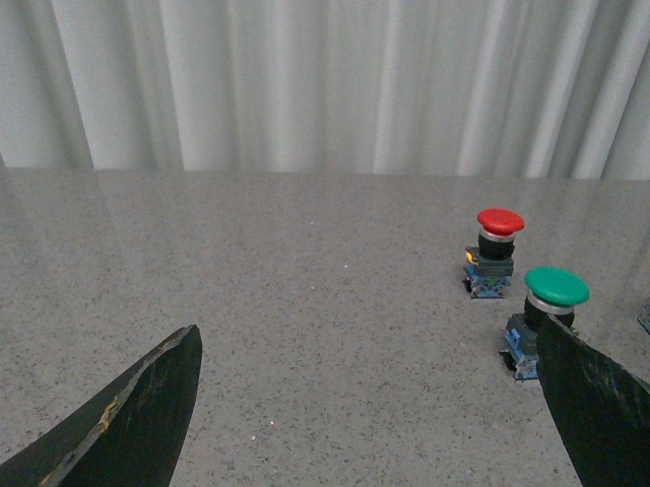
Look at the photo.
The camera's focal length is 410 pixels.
The gap from the gripper tips to the green button at pixel 554,284 is around 8.4 inches.
Seen from the wrist camera, the red button at pixel 500,222 is offset from the fingertips by 5.4 inches right.
The gripper's remaining advance to be level with the red button at pixel 500,222 is 8.9 inches.
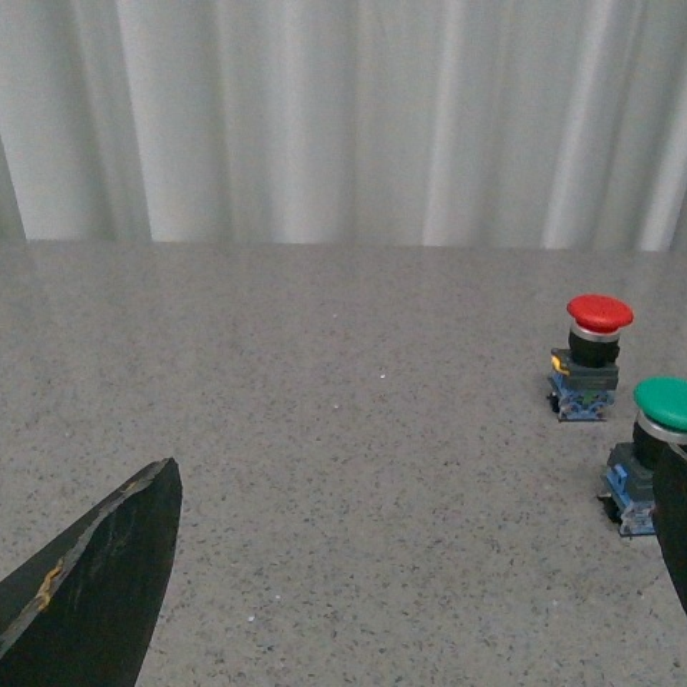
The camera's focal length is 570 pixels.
The gap from the gripper tips to the red button at pixel 598,314 is around 10.9 inches.
Seen from the wrist camera, the green button at pixel 677,404 is offset from the fingertips by 5.6 inches right.
The gripper's remaining advance to be level with the green button at pixel 677,404 is 5.4 inches.
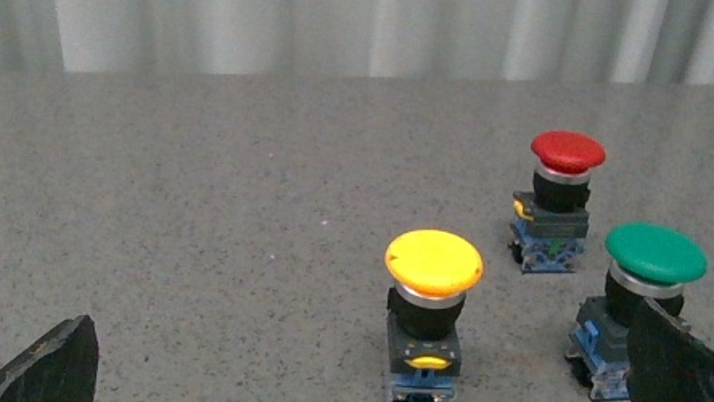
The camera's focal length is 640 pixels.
The gap from the gripper tips to the yellow button at pixel 433,262 is around 6.3 inches.
Seen from the wrist camera, the red button at pixel 570,153 is offset from the fingertips by 5.5 inches right.
The gripper's remaining advance to be level with the green button at pixel 658,254 is 5.4 inches.
